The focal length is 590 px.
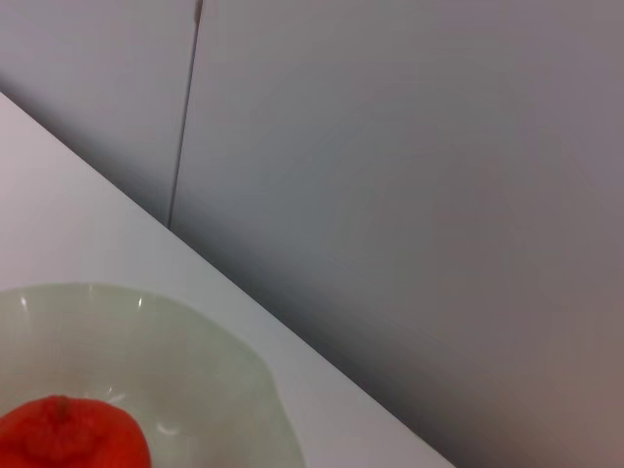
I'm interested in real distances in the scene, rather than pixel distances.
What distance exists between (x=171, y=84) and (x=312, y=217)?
160 mm

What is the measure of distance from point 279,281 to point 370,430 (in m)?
0.145

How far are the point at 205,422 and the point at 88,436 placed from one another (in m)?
0.084

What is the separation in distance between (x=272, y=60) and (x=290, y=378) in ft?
0.717

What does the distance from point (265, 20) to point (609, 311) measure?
0.279 metres

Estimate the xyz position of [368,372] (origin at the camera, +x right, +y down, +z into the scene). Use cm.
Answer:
(3.9, 10.7, 46.2)

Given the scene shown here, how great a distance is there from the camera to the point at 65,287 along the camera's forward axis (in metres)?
0.342

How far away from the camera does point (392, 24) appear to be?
13.60 inches

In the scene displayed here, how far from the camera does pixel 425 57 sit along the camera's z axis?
341 mm

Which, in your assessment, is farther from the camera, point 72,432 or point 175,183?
point 175,183

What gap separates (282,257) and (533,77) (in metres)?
0.237

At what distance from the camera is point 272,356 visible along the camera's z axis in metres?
0.418

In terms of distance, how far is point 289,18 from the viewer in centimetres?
38.5

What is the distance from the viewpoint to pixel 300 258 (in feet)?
1.510

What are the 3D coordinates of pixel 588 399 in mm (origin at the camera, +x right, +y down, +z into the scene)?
(164, 99, 362)

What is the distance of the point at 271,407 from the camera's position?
1.055 feet

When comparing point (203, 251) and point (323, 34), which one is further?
point (203, 251)

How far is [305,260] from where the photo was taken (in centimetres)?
45.8

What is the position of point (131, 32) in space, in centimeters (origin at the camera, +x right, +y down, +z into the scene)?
(-15.0, -16.3, 47.8)

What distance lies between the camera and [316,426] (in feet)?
1.255

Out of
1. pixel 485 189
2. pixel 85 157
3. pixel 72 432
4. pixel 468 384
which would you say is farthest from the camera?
pixel 85 157

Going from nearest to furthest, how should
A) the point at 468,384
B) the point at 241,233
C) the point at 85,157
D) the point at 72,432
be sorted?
the point at 72,432 < the point at 468,384 < the point at 241,233 < the point at 85,157

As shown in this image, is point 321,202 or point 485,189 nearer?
point 485,189
